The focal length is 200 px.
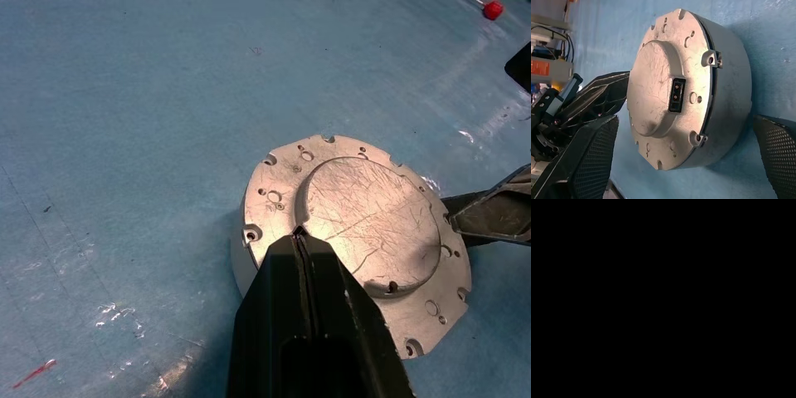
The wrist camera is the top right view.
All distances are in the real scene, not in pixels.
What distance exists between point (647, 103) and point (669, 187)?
0.346 feet

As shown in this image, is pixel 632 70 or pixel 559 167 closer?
pixel 559 167

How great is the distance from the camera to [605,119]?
92 mm

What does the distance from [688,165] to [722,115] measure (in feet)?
0.11

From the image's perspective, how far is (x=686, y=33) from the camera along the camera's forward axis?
0.334 feet

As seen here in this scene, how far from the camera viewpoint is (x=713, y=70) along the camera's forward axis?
0.09m

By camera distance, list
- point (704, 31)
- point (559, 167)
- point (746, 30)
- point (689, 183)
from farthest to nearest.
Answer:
point (689, 183) → point (746, 30) → point (704, 31) → point (559, 167)

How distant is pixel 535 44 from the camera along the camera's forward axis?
0.84 meters

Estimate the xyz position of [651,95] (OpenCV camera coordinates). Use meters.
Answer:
(-0.006, -0.003, 0.111)

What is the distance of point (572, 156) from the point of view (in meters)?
0.06

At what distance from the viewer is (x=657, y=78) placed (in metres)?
0.11

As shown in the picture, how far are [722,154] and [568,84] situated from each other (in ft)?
0.49

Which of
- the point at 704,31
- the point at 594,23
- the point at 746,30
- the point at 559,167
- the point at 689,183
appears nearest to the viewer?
the point at 559,167

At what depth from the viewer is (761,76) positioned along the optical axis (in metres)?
0.11

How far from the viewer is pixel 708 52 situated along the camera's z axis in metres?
0.09

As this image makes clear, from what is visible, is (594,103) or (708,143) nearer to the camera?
(708,143)

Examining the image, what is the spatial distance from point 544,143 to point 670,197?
4.66 inches

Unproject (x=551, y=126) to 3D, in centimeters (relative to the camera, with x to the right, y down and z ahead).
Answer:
(-8.7, 2.1, 15.3)

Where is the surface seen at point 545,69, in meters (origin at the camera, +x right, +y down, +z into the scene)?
(-0.382, -0.096, 0.636)

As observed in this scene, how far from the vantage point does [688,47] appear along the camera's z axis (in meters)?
0.10

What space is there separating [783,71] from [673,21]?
0.07 m

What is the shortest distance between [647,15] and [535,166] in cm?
20.1

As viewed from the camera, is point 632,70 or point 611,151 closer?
point 611,151
